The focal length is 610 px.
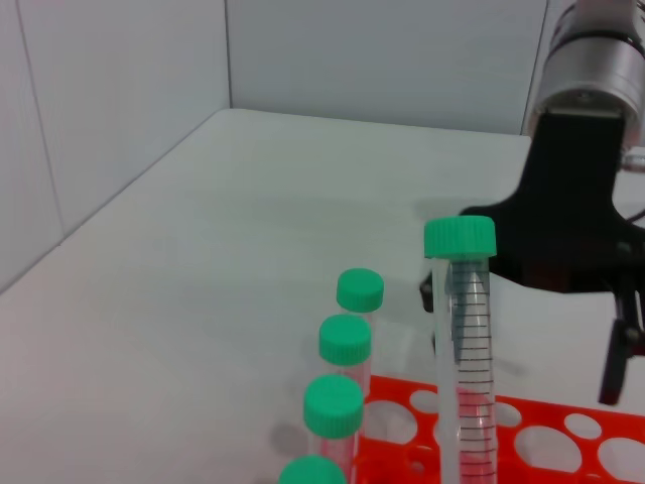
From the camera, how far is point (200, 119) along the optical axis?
72.0 cm

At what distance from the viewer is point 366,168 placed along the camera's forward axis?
0.641 metres

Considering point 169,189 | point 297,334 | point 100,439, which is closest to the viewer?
point 100,439

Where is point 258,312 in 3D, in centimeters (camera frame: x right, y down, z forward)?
(-4.0, 4.7, 42.7)

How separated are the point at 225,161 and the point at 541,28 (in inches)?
15.09

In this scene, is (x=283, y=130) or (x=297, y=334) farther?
(x=283, y=130)

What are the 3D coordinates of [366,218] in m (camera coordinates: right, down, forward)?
(0.046, -0.024, 0.549)

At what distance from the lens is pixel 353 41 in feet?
2.421

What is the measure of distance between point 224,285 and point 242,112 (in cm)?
38.2

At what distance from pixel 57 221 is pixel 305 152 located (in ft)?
0.920

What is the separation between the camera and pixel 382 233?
0.527m

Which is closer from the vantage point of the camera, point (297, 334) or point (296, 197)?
point (297, 334)

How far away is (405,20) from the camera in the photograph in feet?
2.350

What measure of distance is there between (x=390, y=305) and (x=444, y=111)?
39.6 centimetres

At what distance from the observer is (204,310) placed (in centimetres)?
42.5

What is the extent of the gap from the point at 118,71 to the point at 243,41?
0.863 feet

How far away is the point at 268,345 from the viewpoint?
1.303 ft

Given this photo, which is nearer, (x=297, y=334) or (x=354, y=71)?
(x=297, y=334)

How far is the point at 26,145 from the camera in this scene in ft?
1.425

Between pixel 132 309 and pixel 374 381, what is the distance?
0.200 metres

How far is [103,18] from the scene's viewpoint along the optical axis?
499mm

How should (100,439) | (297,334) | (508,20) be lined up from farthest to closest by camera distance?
(508,20) → (297,334) → (100,439)

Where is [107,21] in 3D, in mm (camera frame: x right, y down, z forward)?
(-169, -182, 504)
